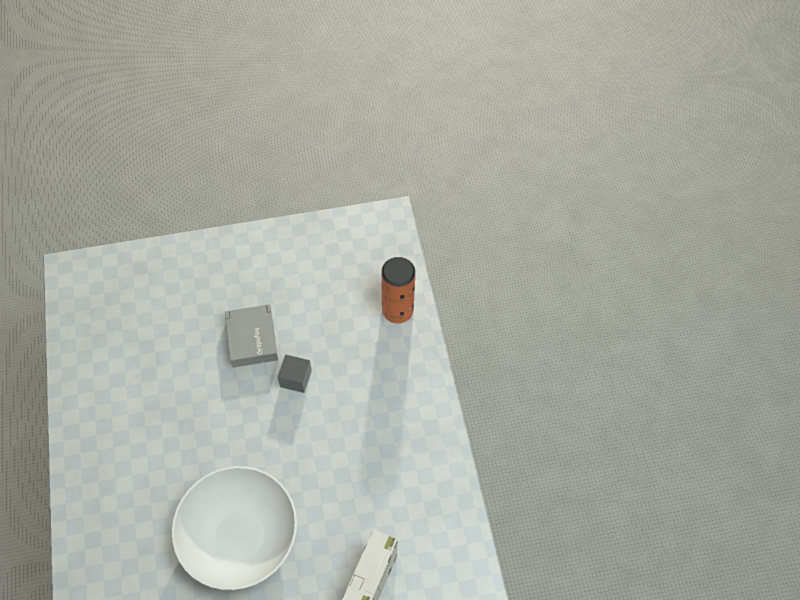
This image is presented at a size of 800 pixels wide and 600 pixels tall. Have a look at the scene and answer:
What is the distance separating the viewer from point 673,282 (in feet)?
7.833

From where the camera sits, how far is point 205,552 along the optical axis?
1371mm

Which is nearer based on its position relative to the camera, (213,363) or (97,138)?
(213,363)

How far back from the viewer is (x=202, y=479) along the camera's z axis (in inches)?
54.10

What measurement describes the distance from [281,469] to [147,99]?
61.13 inches

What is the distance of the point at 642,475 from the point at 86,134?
170.7cm

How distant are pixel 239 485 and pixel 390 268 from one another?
1.304ft

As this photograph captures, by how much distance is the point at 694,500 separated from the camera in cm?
212.2

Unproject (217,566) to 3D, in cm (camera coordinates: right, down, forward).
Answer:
(-26.3, 38.4, 136.2)

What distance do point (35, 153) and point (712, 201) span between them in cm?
182.2

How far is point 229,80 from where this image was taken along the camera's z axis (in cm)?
268.5

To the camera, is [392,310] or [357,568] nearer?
[357,568]

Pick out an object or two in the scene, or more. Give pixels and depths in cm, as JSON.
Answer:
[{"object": "bowl", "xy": [234, 527], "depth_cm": 139.5}, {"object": "can", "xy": [398, 289], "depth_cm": 145.4}]

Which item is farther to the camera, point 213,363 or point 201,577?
point 213,363

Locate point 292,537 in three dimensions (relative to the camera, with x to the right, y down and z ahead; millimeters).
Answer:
(-152, 337, 1339)

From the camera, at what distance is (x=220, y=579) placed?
4.390ft

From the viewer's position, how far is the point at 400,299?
1483 mm

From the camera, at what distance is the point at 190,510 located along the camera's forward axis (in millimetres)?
1377
